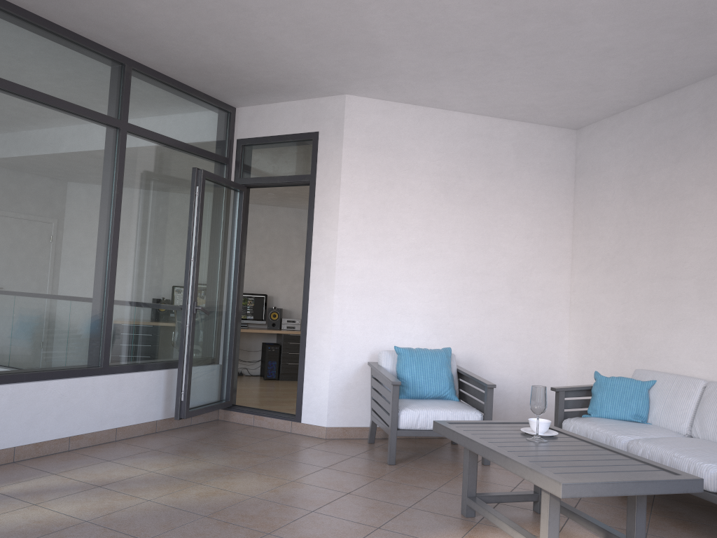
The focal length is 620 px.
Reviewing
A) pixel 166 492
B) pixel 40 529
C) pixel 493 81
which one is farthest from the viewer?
pixel 493 81

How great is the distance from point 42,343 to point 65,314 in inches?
9.9

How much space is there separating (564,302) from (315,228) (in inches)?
96.5

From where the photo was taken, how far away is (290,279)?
9.99 m

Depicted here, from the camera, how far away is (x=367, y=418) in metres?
5.24

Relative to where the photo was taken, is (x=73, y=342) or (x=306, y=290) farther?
(x=306, y=290)

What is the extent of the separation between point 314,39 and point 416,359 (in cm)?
250

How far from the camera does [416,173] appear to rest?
17.9 feet

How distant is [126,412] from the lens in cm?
475

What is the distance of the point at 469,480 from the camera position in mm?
3419

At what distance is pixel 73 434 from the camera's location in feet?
14.3

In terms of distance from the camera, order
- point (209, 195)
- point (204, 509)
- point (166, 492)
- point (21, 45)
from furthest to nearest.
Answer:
point (209, 195) → point (21, 45) → point (166, 492) → point (204, 509)

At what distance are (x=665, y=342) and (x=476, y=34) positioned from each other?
8.78ft

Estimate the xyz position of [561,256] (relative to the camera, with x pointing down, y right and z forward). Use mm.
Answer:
(-115, 1913, 5839)

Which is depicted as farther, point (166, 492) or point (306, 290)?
point (306, 290)

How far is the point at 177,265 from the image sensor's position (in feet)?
17.3

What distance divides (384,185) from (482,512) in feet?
9.62

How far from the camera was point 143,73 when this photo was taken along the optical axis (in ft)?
16.0

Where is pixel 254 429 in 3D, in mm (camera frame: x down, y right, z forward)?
(1382, -895, 5342)

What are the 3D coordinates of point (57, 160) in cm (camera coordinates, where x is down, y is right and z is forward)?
(-74, -206, 425)

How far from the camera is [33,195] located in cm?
410

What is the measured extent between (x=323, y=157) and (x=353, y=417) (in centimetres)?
223

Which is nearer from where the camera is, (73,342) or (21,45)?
(21,45)
